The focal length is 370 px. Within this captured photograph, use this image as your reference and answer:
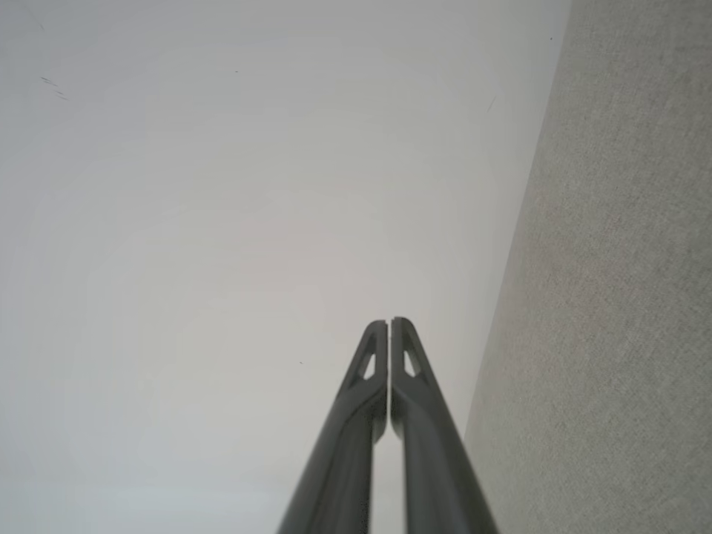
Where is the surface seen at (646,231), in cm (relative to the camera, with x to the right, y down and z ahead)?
(15.1, -1.9, 17.7)

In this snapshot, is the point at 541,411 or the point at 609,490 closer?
the point at 609,490

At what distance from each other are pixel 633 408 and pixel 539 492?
0.149 m

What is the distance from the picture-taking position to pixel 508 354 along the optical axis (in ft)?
1.244

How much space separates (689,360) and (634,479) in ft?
0.252

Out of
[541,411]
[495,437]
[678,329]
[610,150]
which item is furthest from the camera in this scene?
[495,437]

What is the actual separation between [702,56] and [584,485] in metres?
0.247

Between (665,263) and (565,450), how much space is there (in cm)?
15.6

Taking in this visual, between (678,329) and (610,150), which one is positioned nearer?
(678,329)

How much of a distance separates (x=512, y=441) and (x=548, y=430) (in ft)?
0.301

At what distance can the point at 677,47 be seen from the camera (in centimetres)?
15.9

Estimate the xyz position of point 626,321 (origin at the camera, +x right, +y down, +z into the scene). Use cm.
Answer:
(14.9, 3.0, 19.0)

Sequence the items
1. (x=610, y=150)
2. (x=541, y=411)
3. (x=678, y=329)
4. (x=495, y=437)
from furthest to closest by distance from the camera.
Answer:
(x=495, y=437) > (x=541, y=411) > (x=610, y=150) > (x=678, y=329)

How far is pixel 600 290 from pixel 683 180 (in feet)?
0.265

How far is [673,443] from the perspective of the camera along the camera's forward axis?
0.156m

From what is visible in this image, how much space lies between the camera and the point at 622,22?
8.04 inches

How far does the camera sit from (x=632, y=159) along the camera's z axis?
190mm

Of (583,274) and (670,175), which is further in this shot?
(583,274)

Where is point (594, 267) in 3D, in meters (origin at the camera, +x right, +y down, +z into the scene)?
(0.152, 0.000, 0.222)

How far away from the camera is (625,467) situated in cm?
18.7

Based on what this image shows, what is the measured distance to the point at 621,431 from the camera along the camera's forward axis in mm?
190

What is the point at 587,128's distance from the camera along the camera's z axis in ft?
0.781

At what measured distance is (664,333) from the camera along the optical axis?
0.163 meters
